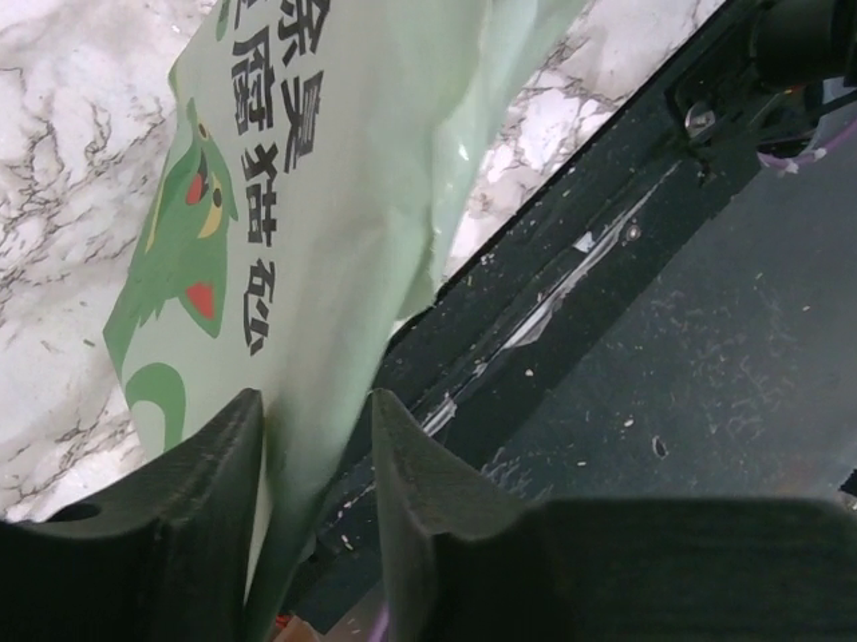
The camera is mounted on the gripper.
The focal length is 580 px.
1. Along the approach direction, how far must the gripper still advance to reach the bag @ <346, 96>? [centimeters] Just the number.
3
